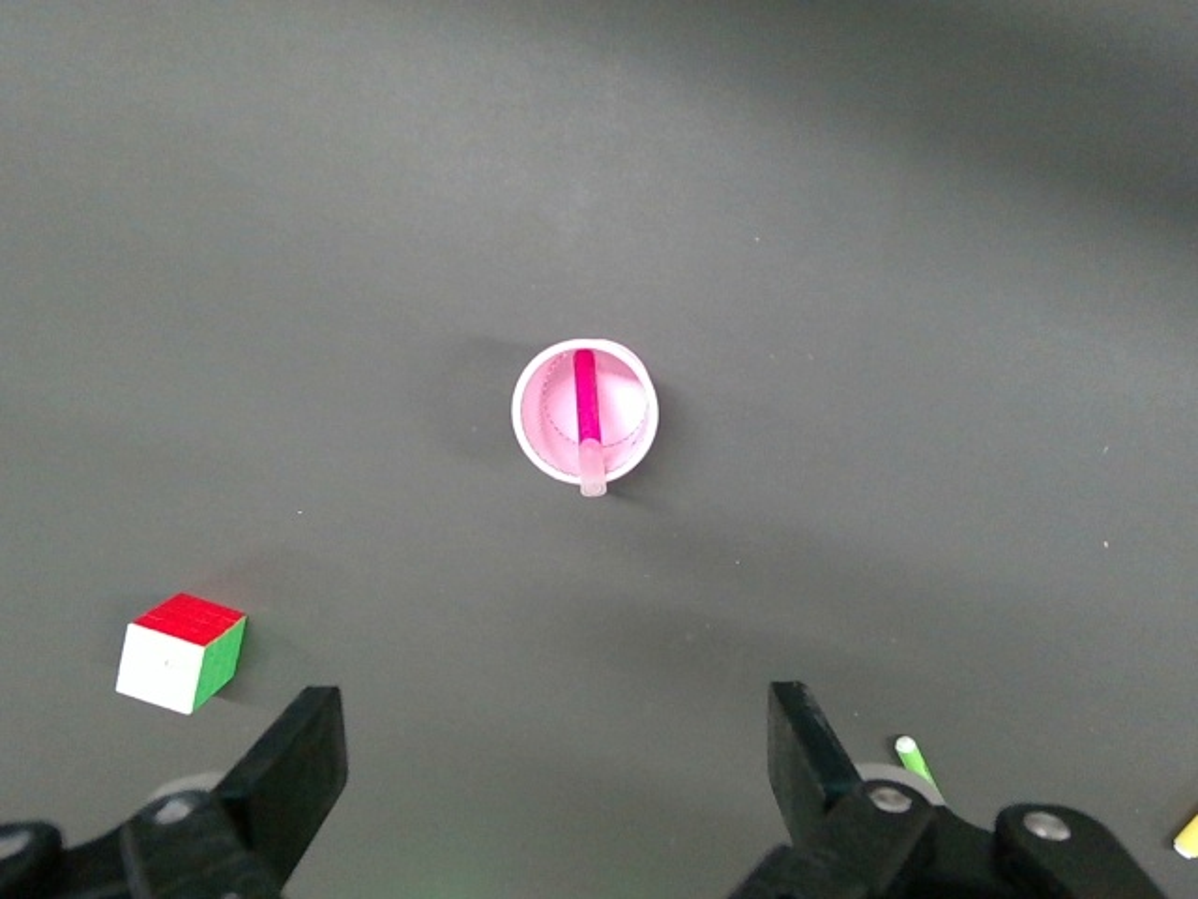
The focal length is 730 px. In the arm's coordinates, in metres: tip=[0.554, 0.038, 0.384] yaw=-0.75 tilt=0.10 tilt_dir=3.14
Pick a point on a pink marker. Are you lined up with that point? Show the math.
Pink marker: pixel (592, 472)
Where the gripper would land: (630, 458)
Offset right in the image: about -0.020 m
Offset up in the image: about 0.006 m
Image right, in the arm's axes = (cos(yaw), sin(yaw)) = (cos(-0.75), sin(-0.75)) = (0.732, -0.682)
Image up, in the arm's axes = (-sin(yaw), cos(yaw)) = (0.682, 0.732)
Move = offset right * image right + offset up * image up = -0.020 * (0.732, -0.682) + 0.006 * (0.682, 0.732) = (-0.011, 0.018) m
Goal = tip + move = (0.554, 0.038) + (-0.011, 0.018) = (0.543, 0.056) m
Distance to move = sqrt((-0.011)^2 + 0.018^2) = 0.021 m
Lined up (within 0.02 m)? 0.021 >= 0.02, so no
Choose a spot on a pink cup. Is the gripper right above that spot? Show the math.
Pink cup: pixel (543, 401)
Where the gripper would land: (630, 458)
Offset right in the image: about -0.061 m
Offset up in the image: about 0.045 m
Image right, in the arm's axes = (cos(yaw), sin(yaw)) = (cos(-0.75), sin(-0.75)) = (0.732, -0.682)
Image up, in the arm's axes = (-sin(yaw), cos(yaw)) = (0.682, 0.732)
Move = offset right * image right + offset up * image up = -0.061 * (0.732, -0.682) + 0.045 * (0.682, 0.732) = (-0.014, 0.075) m
Goal = tip + move = (0.554, 0.038) + (-0.014, 0.075) = (0.540, 0.113) m
Distance to move = sqrt((-0.014)^2 + 0.075^2) = 0.076 m
Lined up (within 0.02 m)? 0.076 >= 0.02, so no
